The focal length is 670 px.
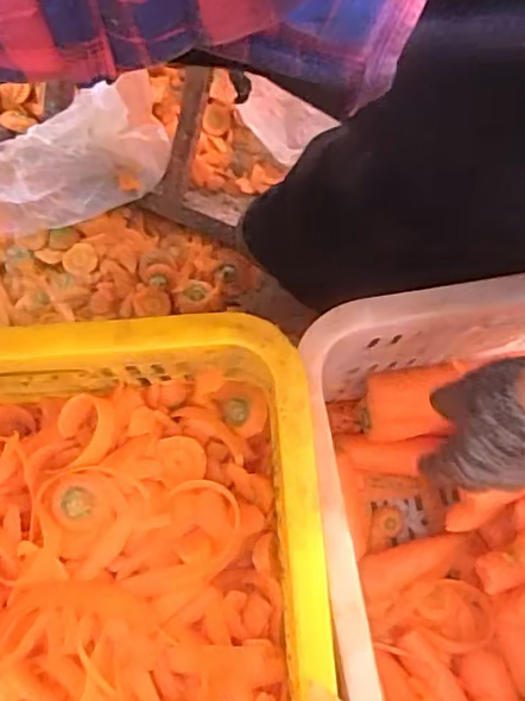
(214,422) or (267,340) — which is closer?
(267,340)

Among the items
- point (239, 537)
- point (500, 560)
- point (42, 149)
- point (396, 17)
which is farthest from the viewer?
point (42, 149)

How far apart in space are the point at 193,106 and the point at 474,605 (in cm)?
53.2

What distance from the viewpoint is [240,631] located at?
0.458m

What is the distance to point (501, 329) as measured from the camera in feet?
1.536

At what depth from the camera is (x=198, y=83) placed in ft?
2.019

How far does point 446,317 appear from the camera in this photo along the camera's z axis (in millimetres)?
419

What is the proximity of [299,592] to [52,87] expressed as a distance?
0.540 metres

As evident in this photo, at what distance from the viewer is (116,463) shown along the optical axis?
1.559 feet

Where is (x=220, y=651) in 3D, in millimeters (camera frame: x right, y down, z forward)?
(-29, 204, 446)

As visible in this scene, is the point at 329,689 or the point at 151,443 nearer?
the point at 329,689

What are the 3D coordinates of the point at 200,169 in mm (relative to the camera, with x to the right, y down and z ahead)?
(-66, -192, 720)

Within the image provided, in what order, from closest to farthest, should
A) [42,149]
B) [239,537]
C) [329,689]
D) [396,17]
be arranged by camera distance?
1. [396,17]
2. [329,689]
3. [239,537]
4. [42,149]

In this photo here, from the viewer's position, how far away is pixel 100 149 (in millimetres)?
674

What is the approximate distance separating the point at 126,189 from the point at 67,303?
0.132 meters

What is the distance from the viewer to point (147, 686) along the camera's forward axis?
1.483 feet

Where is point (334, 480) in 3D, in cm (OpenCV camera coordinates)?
(4.0, 7.3, 37.1)

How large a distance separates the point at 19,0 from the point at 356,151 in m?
0.330

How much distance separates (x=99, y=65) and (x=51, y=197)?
1.523 feet

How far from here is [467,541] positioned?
0.625 m

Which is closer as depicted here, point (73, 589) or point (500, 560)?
point (73, 589)

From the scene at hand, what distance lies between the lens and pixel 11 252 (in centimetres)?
68.7

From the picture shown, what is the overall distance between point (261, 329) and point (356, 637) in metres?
0.176
